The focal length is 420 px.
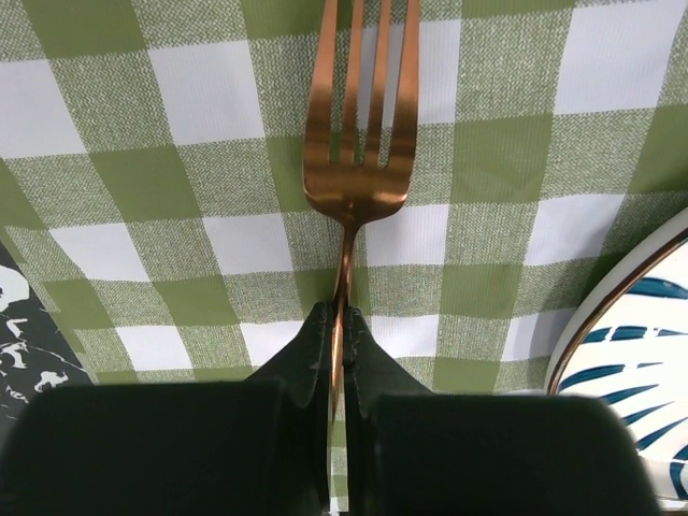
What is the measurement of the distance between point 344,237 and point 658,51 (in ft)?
0.292

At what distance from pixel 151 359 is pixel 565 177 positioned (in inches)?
6.55

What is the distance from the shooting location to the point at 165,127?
0.368 feet

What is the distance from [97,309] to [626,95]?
183mm

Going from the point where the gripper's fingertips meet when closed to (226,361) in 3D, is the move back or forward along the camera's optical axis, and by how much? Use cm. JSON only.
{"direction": "forward", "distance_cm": 2.4}

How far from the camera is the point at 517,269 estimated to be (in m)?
0.136

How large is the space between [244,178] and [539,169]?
0.083 meters

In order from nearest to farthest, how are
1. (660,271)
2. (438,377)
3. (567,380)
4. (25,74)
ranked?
(438,377) → (25,74) → (660,271) → (567,380)

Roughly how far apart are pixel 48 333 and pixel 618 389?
0.765 ft

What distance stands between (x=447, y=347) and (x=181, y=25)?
0.135 meters

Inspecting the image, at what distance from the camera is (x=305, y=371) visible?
0.087 m

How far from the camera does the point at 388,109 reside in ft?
0.353

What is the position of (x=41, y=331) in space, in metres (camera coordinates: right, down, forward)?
(-0.124, 0.028, 0.168)

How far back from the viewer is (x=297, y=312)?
0.155 metres

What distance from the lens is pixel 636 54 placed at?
0.098m

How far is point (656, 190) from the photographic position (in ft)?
0.386

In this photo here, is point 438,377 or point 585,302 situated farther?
point 585,302

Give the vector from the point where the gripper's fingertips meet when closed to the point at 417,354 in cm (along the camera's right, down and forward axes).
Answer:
(3.0, 1.7, 1.7)

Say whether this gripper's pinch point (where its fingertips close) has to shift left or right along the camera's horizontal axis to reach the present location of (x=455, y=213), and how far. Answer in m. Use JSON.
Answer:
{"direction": "right", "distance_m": 0.035}

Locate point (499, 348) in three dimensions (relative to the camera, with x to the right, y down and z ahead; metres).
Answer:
(0.059, 0.033, 0.160)

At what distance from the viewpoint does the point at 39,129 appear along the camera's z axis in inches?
4.44

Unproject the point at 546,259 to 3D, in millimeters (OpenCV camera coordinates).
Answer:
(64, -1, 134)

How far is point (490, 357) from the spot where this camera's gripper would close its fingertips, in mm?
63

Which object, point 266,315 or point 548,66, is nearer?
point 548,66

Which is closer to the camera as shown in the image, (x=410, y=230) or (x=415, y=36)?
(x=415, y=36)

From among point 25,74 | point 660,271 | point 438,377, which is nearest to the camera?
point 438,377

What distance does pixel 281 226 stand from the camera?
0.131 metres
